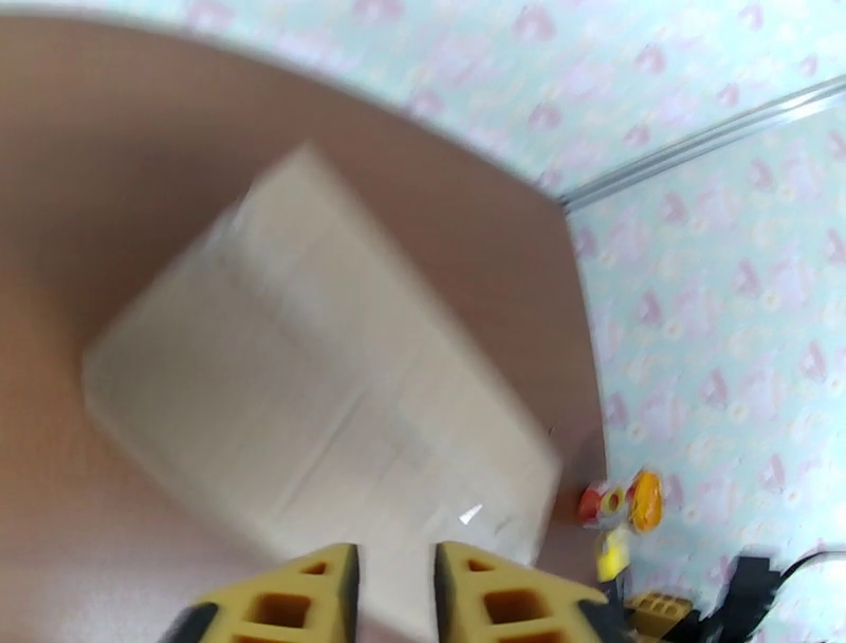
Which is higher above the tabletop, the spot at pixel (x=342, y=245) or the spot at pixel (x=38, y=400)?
spot at pixel (x=342, y=245)
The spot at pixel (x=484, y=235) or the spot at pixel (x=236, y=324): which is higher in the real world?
spot at pixel (x=236, y=324)
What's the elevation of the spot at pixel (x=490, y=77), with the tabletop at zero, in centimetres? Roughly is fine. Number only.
9
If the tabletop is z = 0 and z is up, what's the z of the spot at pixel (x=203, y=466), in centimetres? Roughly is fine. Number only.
16
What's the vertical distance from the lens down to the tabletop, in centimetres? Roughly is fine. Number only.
31
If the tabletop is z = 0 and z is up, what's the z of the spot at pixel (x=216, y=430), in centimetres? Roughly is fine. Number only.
16
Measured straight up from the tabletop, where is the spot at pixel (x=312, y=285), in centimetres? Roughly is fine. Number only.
16
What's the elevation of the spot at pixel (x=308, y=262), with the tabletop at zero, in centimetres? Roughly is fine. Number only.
16
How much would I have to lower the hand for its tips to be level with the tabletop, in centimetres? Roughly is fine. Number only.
23
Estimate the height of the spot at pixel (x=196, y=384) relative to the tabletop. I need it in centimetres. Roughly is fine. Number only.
16
